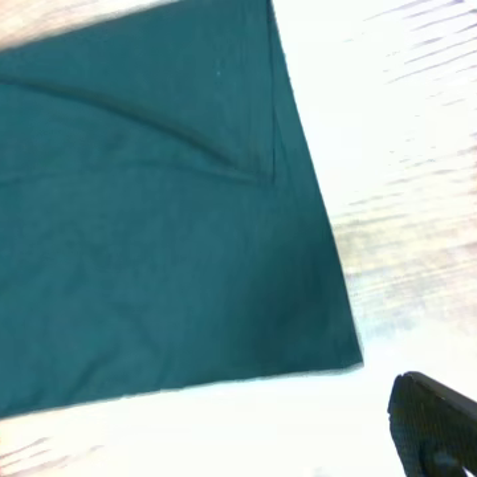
Is the black garment near 49,227's pixel x-coordinate greater than half the image width? -> No.
Were the black garment near 49,227 exchanged with an item placed at the very middle of the picture, in which direction, right or left, would the item be carried? -> Left.
